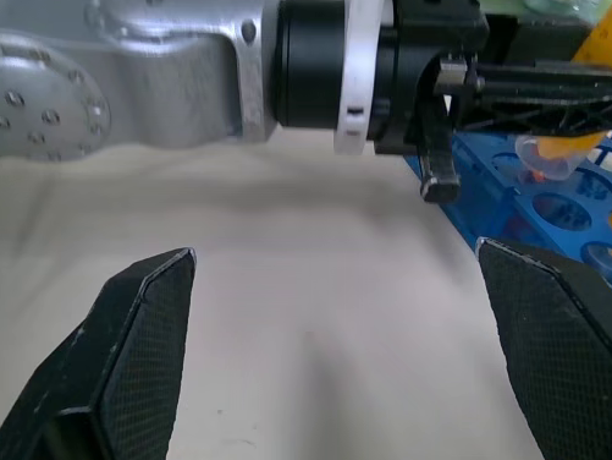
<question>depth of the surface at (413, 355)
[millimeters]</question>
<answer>About 206 millimeters.</answer>
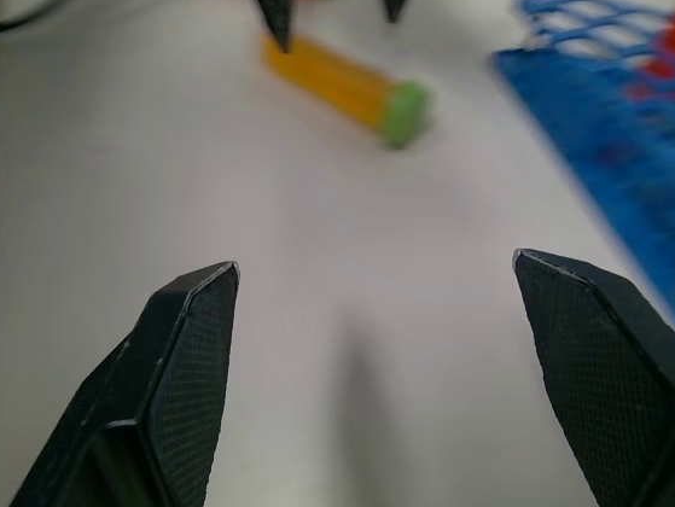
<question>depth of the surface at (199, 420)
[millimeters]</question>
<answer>About 73 millimeters.</answer>
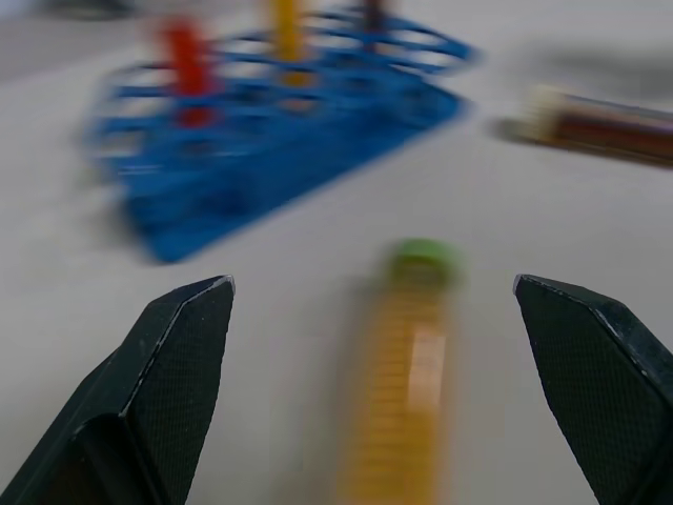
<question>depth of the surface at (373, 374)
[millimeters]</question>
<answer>About 150 millimeters.</answer>
